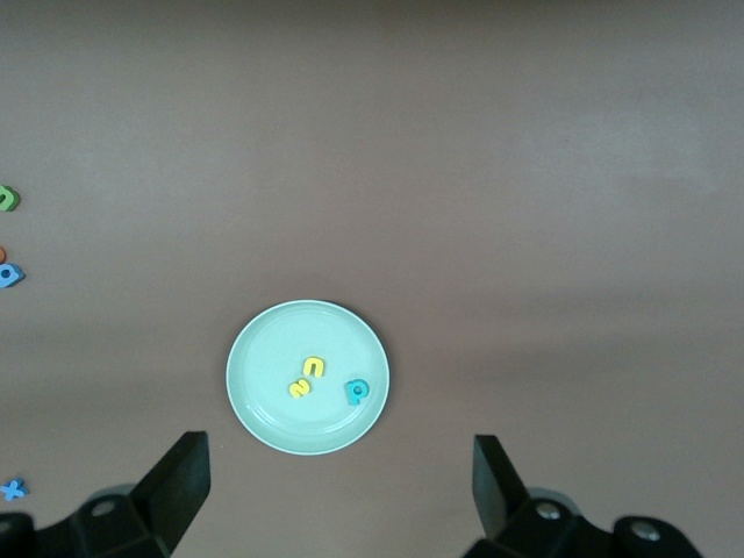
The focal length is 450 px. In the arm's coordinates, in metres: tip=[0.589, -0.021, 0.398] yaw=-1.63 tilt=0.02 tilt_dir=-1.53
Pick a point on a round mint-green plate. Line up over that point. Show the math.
Round mint-green plate: pixel (306, 407)
Where the gripper would land: (355, 292)
Offset right in the image ≈ -0.063 m
Offset up in the image ≈ -0.146 m
Image right, in the arm's axes = (cos(yaw), sin(yaw)) = (cos(-1.63), sin(-1.63)) = (-0.059, -0.998)
Image up, in the arm's axes = (-sin(yaw), cos(yaw)) = (0.998, -0.059)
Move = offset right * image right + offset up * image up = -0.063 * (-0.059, -0.998) + (-0.146) * (0.998, -0.059) = (-0.142, 0.071) m
Goal = tip + move = (0.589, -0.021) + (-0.142, 0.071) = (0.447, 0.050) m
Distance to move = sqrt((-0.142)^2 + 0.071^2) = 0.159 m
Lined up before moving (within 0.02 m)? 0.159 >= 0.02, so no
